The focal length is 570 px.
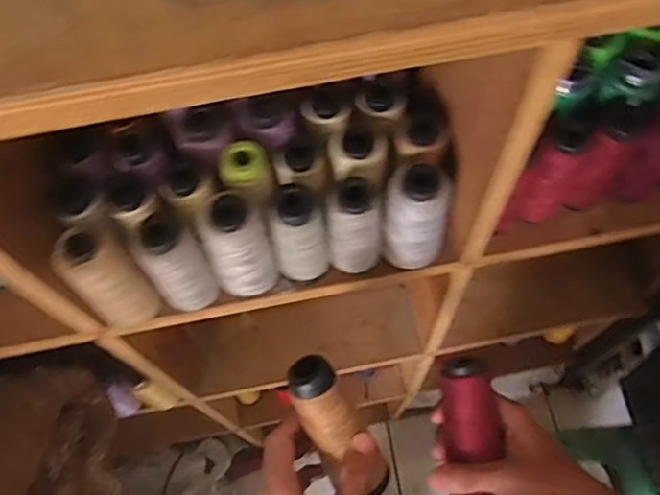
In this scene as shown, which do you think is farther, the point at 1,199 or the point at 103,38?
the point at 1,199

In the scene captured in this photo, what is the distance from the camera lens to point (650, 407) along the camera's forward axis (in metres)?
0.83

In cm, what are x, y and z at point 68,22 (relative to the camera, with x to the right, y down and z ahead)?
(-12.0, -10.3, 26.0)

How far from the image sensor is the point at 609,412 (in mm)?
1321

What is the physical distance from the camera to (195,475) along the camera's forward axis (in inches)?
46.25

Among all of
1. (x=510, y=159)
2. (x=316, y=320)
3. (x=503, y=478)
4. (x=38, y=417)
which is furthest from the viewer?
(x=316, y=320)

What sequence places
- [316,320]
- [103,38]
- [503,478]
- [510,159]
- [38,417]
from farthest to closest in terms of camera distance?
[316,320]
[38,417]
[503,478]
[510,159]
[103,38]

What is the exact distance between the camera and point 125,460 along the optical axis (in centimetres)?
107.6

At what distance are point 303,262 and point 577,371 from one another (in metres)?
1.10

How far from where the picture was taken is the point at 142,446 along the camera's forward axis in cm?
111.6

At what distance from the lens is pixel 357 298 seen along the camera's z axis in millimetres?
830

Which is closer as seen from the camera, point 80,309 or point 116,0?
point 116,0

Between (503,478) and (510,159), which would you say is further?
(503,478)

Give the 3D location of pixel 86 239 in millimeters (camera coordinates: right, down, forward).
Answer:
(-173, -6, 404)

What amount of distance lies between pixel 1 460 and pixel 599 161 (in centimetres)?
55.5

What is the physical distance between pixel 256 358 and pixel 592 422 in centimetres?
93.2

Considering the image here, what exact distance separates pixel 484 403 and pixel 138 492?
878mm

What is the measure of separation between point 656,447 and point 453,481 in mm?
572

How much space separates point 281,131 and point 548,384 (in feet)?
3.70

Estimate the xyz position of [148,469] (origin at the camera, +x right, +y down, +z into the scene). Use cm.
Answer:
(-35.5, 43.3, 110.7)

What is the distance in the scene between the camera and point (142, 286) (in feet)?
1.47

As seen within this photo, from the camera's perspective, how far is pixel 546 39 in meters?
0.27

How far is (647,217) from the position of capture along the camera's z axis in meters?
0.54
